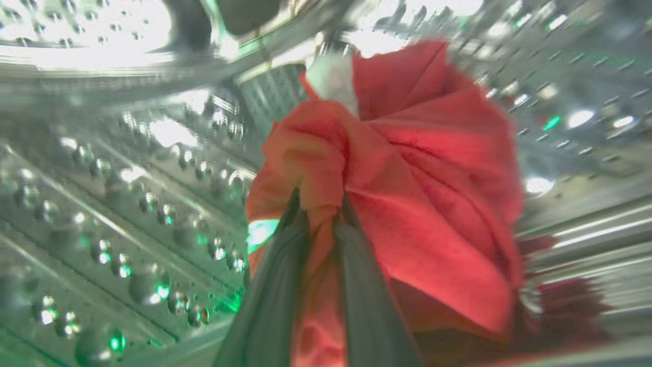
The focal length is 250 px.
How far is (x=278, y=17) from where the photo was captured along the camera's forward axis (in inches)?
9.77
